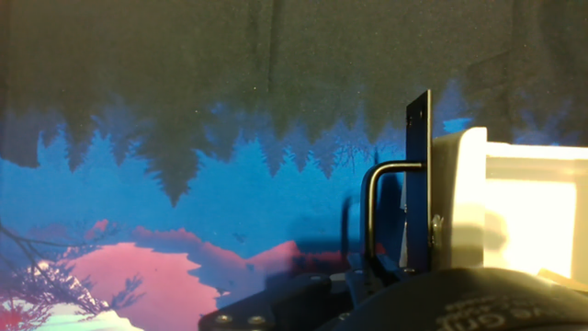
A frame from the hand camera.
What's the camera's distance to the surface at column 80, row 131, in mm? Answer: 357
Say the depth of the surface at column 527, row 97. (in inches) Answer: 14.7
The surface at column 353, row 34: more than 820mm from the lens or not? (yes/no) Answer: No
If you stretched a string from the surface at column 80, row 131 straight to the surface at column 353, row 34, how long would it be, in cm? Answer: 25.0
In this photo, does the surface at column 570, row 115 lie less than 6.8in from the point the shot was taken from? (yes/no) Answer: No
